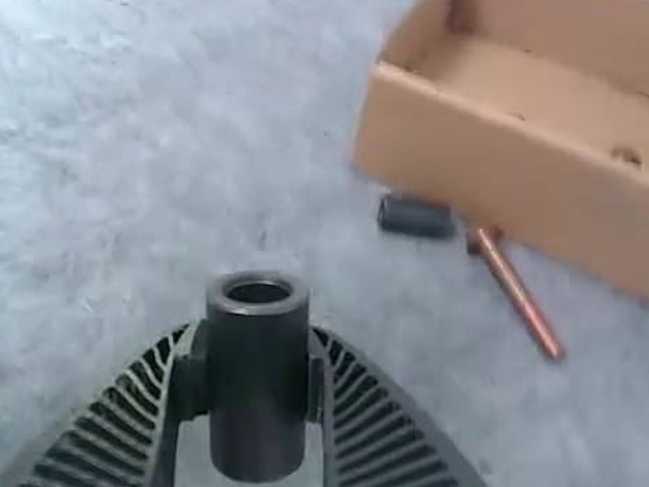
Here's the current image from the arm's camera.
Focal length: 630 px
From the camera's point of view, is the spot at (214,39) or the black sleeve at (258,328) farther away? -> spot at (214,39)
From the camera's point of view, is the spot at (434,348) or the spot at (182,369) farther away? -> spot at (434,348)
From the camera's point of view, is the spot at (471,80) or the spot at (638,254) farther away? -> spot at (471,80)
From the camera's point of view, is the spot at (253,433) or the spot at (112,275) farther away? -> spot at (112,275)
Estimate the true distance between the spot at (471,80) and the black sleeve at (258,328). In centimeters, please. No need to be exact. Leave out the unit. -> 36
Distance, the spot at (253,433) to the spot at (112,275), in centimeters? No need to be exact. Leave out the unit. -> 19
